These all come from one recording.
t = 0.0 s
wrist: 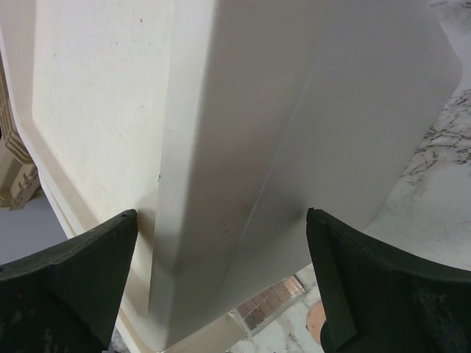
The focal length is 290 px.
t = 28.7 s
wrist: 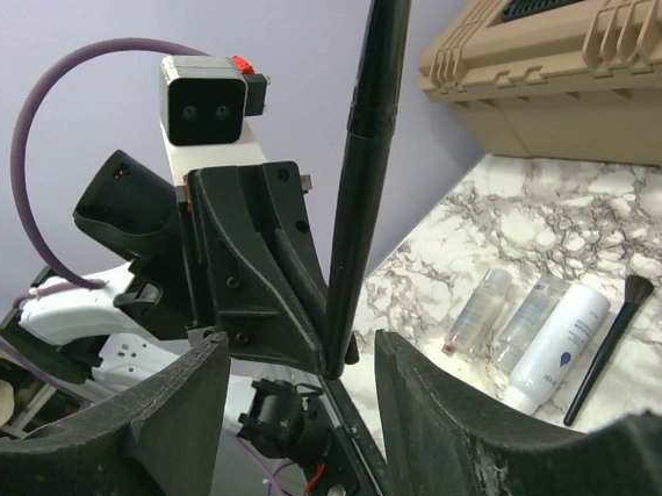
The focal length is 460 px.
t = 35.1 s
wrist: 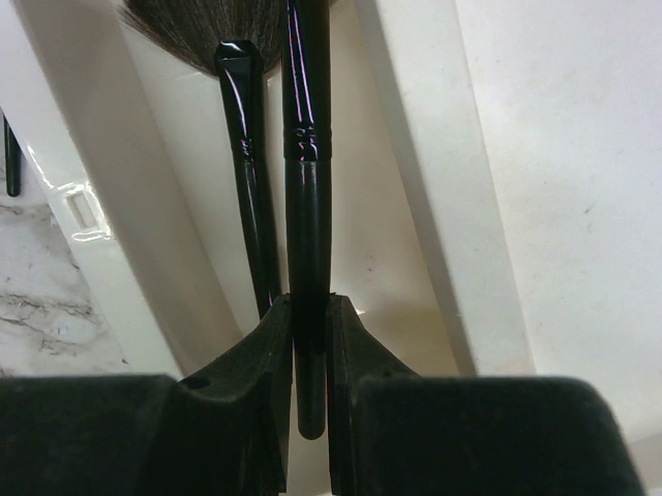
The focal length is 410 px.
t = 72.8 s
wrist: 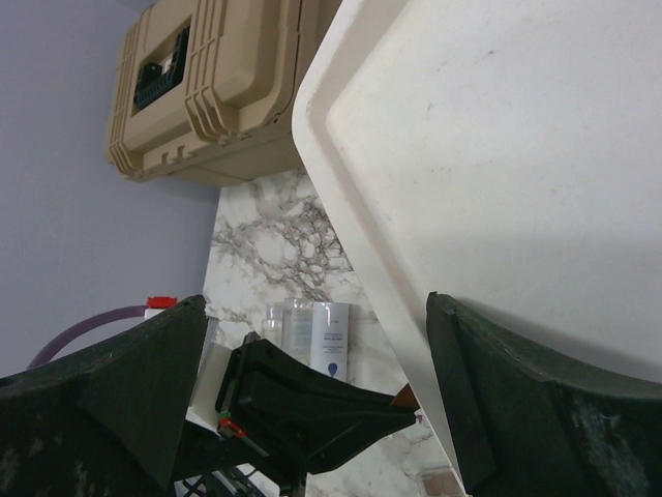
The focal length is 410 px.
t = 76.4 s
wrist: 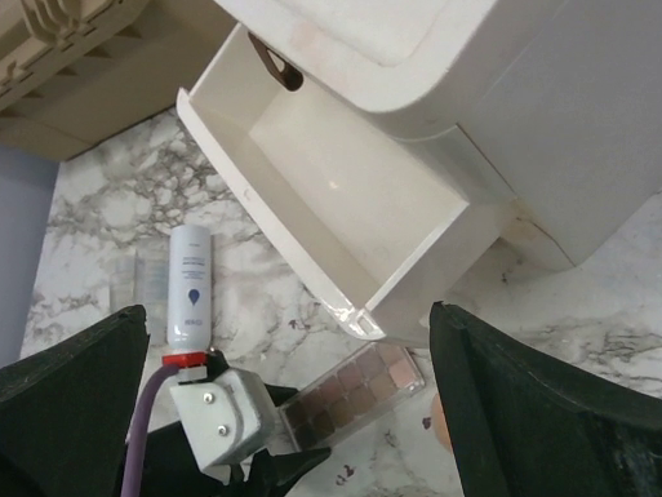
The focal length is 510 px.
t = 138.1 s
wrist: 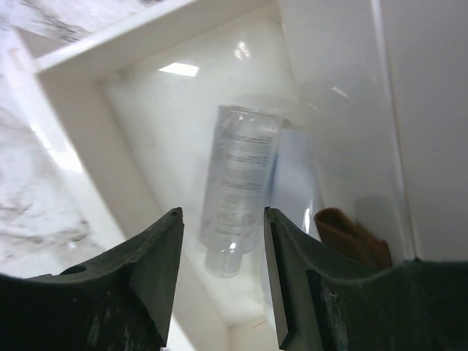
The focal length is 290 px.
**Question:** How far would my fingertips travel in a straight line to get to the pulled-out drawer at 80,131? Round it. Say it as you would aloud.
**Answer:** nine centimetres

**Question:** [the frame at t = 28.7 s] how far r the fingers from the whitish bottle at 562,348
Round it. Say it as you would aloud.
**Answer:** forty centimetres

